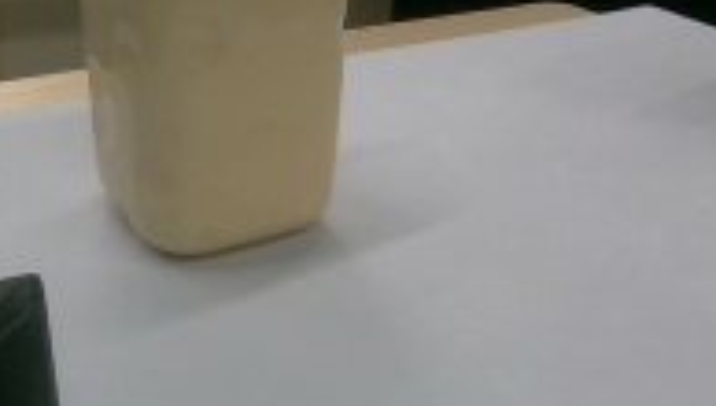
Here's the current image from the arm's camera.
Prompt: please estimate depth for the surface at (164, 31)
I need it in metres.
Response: The distance from the camera to the surface at (164, 31) is 0.261 metres.

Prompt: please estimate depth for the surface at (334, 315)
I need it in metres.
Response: The distance from the camera to the surface at (334, 315) is 0.288 metres.

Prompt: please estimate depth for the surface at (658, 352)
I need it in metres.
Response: The distance from the camera to the surface at (658, 352) is 0.283 metres.

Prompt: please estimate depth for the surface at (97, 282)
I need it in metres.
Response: The distance from the camera to the surface at (97, 282) is 0.294 metres.

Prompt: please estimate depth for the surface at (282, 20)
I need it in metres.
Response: The distance from the camera to the surface at (282, 20) is 0.278 metres.

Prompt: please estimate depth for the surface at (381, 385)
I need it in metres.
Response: The distance from the camera to the surface at (381, 385) is 0.257 metres.

